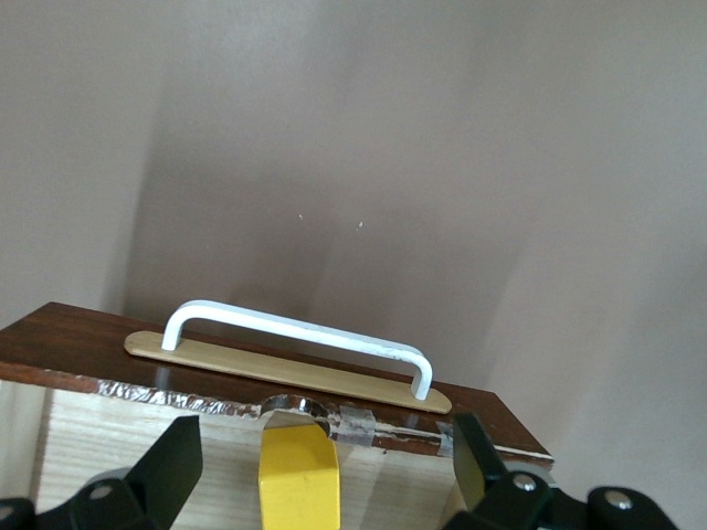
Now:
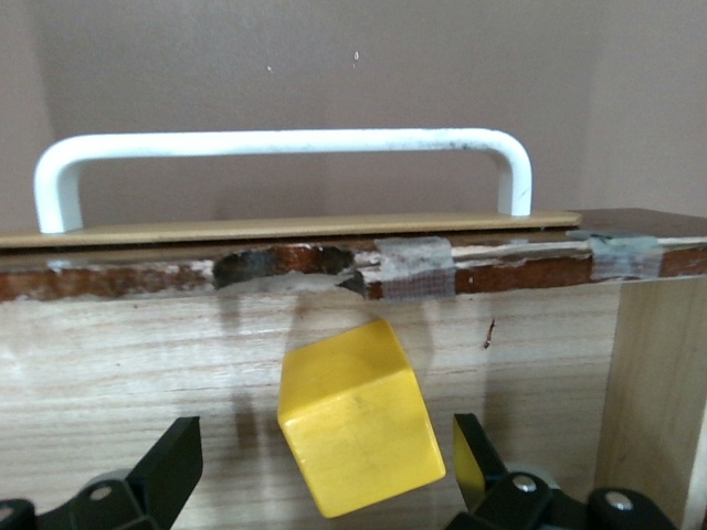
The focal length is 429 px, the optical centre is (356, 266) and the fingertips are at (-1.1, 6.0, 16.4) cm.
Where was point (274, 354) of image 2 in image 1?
[257, 428]
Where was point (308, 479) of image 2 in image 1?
[263, 515]
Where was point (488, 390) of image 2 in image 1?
[379, 479]
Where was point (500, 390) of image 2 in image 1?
[386, 480]
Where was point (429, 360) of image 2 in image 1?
[348, 453]
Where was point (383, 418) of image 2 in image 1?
[315, 491]
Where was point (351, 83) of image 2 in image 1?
[351, 240]
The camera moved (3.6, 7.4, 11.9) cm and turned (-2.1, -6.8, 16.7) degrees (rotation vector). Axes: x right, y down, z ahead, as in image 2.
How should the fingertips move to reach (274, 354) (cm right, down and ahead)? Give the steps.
In image 1: (257, 428)
Lens distortion: small
With the camera's turn undone = (257, 428) rotated by (2.1, 6.8, -16.7) degrees = (356, 422)
Disparity in x = 356 - 274 = 82 px
Pixels from centre = 356 - 356 = 0 px
Depth = (focal length * move right - pixels from centre * move ahead) / disparity = (429 * 3.6 - 0 * 11.9) / 82 = (1544.4 - 0) / 82 = 1544.4 / 82 = 18.8 cm
Right of the camera = (x - centre x) * depth / focal length = (274 - 356) * 18.8 / 429 = -3.6 cm
Down from the camera = (y - centre y) * depth / focal length = (354 - 266) * 18.8 / 429 = 3.9 cm
From the fingertips = (right, down, depth) - fingertips = (-3.6, 3.9, 18.8) - (-1.1, 6.0, 16.4) = (-2.5, -2.1, 2.4) cm
Between the fingers? no
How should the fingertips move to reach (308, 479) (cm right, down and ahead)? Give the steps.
In image 1: (263, 515)
Lens distortion: small
With the camera's turn undone = (263, 515) rotated by (2.1, 6.8, -16.7) degrees = (386, 501)
Disparity in x = 386 - 308 = 78 px
Pixels from centre = 386 - 356 = 30 px
Depth = (focal length * move right - pixels from centre * move ahead) / disparity = (429 * 3.6 - 30 * 11.9) / 78 = (1544.4 - 357) / 78 = 1187.4 / 78 = 15.2 cm
Right of the camera = (x - centre x) * depth / focal length = (308 - 356) * 15.2 / 429 = -1.7 cm
Down from the camera = (y - centre y) * depth / focal length = (479 - 266) * 15.2 / 429 = 7.5 cm
From the fingertips = (right, down, depth) - fingertips = (-1.7, 7.5, 15.2) - (-1.1, 6.0, 16.4) = (-0.6, 1.5, -1.2) cm
Between the fingers? maybe
